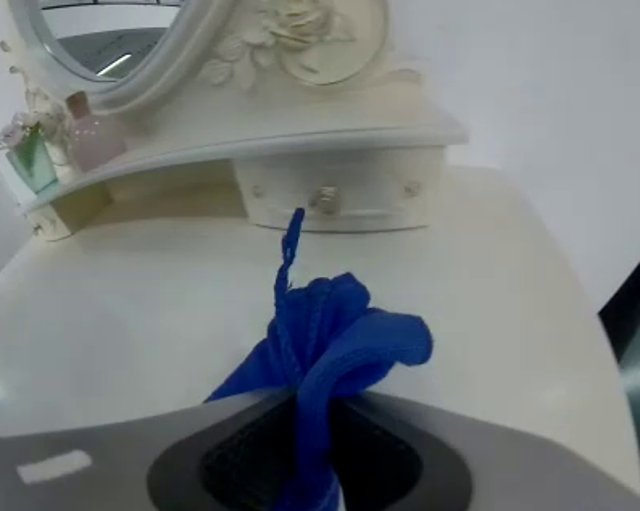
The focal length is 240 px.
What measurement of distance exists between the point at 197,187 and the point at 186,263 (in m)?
0.178

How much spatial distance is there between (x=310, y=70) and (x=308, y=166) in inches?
5.16

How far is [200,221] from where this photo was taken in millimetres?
266

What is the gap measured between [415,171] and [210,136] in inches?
7.22

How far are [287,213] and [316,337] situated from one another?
12.8 cm

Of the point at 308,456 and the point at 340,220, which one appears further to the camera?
the point at 340,220

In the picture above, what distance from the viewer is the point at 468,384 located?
113 mm

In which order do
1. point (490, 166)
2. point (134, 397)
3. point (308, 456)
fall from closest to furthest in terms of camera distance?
point (308, 456) → point (134, 397) → point (490, 166)

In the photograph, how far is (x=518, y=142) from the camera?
0.822ft

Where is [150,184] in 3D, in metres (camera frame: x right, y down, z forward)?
(-0.286, -0.123, 0.354)

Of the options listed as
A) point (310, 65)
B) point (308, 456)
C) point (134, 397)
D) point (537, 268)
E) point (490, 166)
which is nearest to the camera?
point (308, 456)

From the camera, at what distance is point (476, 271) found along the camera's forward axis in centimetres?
16.8

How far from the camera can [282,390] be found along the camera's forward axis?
93 mm

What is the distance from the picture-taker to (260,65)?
218 mm

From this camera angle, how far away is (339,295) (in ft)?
0.395

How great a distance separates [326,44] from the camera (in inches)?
7.55

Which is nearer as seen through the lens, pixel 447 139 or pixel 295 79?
pixel 447 139

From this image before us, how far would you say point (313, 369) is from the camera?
0.310ft

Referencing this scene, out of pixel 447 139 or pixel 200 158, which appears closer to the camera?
pixel 447 139

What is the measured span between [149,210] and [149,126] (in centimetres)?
12.5

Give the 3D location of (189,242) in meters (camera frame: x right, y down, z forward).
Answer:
(-0.139, -0.015, 0.238)

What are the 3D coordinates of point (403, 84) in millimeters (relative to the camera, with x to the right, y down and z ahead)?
(84, -172, 210)

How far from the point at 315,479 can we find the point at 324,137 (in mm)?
190
